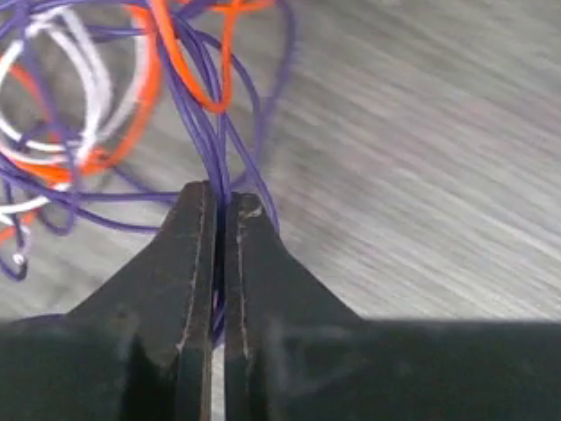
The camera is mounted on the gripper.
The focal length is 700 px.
Find the depth of pixel (45,61). Use cm. Digits only.
Answer:
18.4
camera to pixel (31,301) distance pls
Use cm. Digits only.
Answer:
19.8
I want to know how far pixel (31,301) is from pixel (117,142). Use cm. Digits only.
Answer:
5.2
So how far is pixel (45,61) from pixel (77,99)? Use cm. Digits only.
Answer:
1.4
